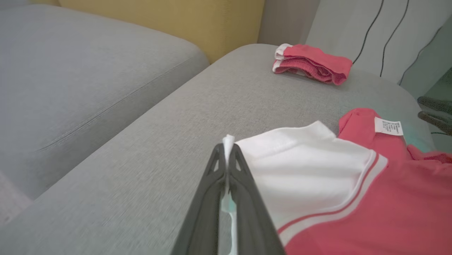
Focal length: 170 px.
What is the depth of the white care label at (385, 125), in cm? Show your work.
True size ≈ 3.4 cm
Endpoints: (375, 124), (402, 128)
Size in the image = √((402 - 375)² + (128 - 124)²) = 27 px
Depth = focal length × true size / size in the image = 170 × 3.4 / 27 = 21.4 cm
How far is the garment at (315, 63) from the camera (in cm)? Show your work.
True size ≈ 15.7 cm
Endpoints: (275, 56), (349, 70)
Size in the image = √((349 - 275)² + (70 - 56)²) = 75 px
Depth = focal length × true size / size in the image = 170 × 15.7 / 75 = 35.6 cm
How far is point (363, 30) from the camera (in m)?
0.746
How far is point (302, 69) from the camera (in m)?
0.339
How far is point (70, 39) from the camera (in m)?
0.462
